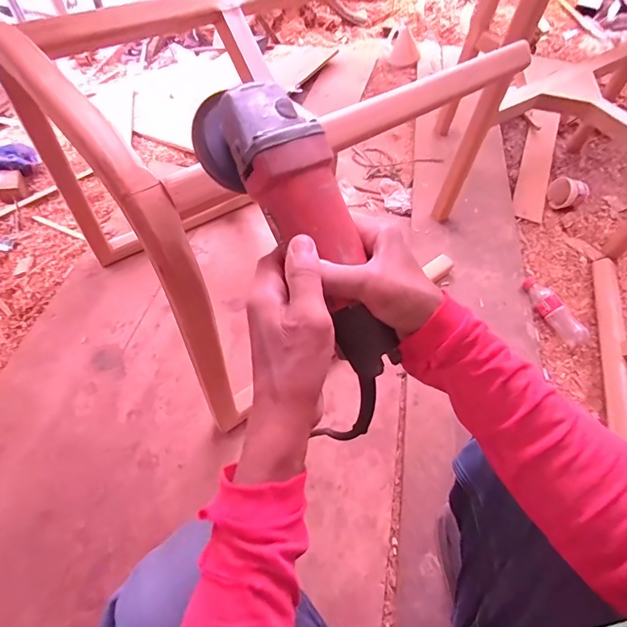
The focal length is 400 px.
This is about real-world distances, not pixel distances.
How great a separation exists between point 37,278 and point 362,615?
3.372 feet

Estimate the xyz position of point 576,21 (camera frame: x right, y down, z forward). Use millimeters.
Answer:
(1386, -1542, 2108)

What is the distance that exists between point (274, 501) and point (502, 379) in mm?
186

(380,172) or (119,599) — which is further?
(380,172)

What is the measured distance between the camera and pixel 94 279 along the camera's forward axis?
0.97 metres

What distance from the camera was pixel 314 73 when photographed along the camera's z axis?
66.35 inches

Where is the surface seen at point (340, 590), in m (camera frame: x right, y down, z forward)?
(0.045, 0.462, 0.667)

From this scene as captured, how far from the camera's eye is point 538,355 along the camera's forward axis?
0.95 metres

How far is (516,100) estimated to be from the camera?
1.13 meters

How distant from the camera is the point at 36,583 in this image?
2.085 feet

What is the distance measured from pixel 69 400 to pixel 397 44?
1.92 m

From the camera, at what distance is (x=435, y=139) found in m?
1.46

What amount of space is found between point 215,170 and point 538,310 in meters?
0.94

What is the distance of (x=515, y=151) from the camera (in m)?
1.48

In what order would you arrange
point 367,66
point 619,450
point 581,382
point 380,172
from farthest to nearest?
point 367,66
point 380,172
point 581,382
point 619,450

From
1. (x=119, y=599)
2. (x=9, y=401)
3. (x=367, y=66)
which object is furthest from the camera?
(x=367, y=66)

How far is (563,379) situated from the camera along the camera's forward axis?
3.052ft

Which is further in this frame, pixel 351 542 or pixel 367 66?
pixel 367 66

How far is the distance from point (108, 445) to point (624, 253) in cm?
143.1

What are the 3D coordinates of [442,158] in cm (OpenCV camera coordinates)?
(45.7, -55.0, 141.4)

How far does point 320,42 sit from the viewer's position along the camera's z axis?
1.87 m

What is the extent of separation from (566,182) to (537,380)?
1251 mm

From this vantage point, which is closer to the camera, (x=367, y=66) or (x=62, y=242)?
(x=62, y=242)
